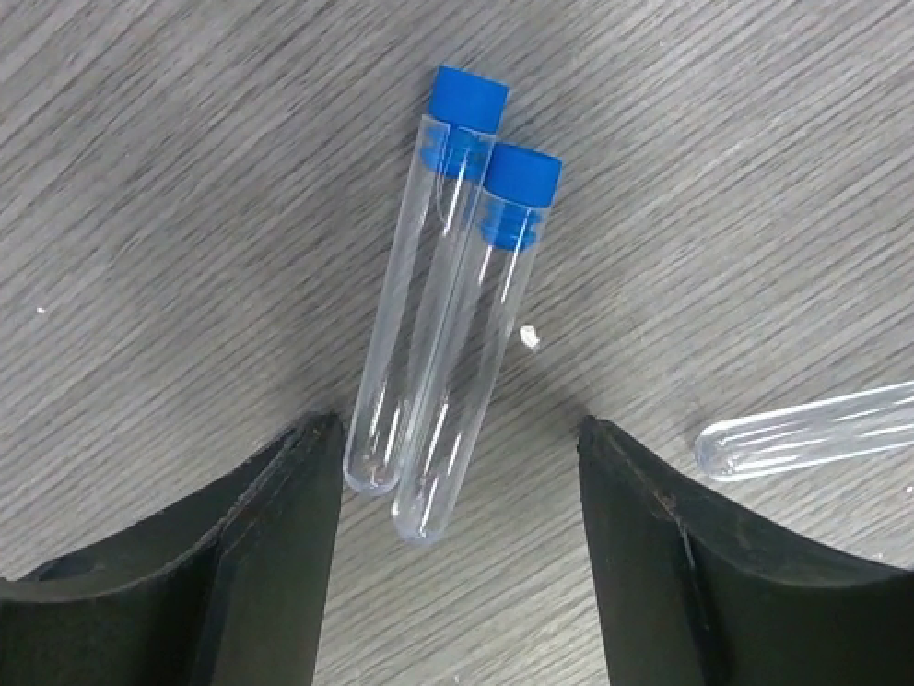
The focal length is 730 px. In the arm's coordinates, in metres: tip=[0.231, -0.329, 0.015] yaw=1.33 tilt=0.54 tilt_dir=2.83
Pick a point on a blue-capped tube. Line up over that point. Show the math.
Blue-capped tube: pixel (459, 128)
Going straight down, the gripper lands at: (458, 427)
Gap right in the picture: about 0.000 m
Gap up in the picture: about 0.061 m
Picture right, in the arm's axes = (cos(yaw), sin(yaw)) = (cos(1.33), sin(1.33)) = (0.238, 0.971)
Picture up, in the arm's axes = (-sin(yaw), cos(yaw)) = (-0.971, 0.238)
Move = gap right * picture right + gap up * picture up = 0.000 * (0.238, 0.971) + 0.061 * (-0.971, 0.238) = (-0.059, 0.015) m
New position = tip + move = (0.231, -0.329) + (-0.059, 0.015) = (0.172, -0.314) m
Distance to move = sqrt((-0.059)^2 + 0.015^2) = 0.061 m
Lined up already (within 0.02 m)? 0.061 >= 0.02, so no
